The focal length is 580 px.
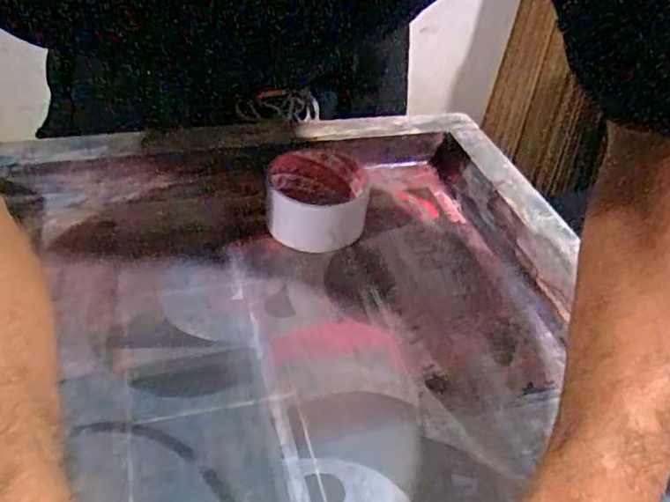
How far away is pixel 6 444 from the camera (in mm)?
238

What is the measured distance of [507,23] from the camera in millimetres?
1715

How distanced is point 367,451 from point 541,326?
0.167 metres

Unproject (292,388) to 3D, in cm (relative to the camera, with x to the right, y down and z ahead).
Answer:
(-2.6, 8.5, 36.0)

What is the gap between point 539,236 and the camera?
0.446m

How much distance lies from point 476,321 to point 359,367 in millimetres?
97

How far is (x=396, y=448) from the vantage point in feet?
1.117

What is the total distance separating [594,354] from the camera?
27.0 cm

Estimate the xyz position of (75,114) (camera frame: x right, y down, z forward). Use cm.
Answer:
(-24.7, -13.0, 55.6)

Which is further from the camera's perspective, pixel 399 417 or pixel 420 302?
pixel 420 302

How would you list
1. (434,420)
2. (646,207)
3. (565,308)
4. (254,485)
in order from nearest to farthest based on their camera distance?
(646,207) → (254,485) → (434,420) → (565,308)

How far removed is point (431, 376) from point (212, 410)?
140 millimetres

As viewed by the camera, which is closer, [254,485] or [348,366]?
[254,485]

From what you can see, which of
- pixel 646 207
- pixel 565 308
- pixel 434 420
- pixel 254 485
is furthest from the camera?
pixel 565 308

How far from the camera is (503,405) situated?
14.50 inches

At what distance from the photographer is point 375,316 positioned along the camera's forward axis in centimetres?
41.0

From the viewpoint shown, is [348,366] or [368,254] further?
[368,254]

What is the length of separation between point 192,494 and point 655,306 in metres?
0.248

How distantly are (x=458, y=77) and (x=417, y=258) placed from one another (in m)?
1.500

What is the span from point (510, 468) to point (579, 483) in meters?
0.101

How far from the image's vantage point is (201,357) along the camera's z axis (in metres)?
0.374

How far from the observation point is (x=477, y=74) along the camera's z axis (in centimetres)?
179.0

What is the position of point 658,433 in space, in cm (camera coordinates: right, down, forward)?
(13.6, 7.7, 24.6)
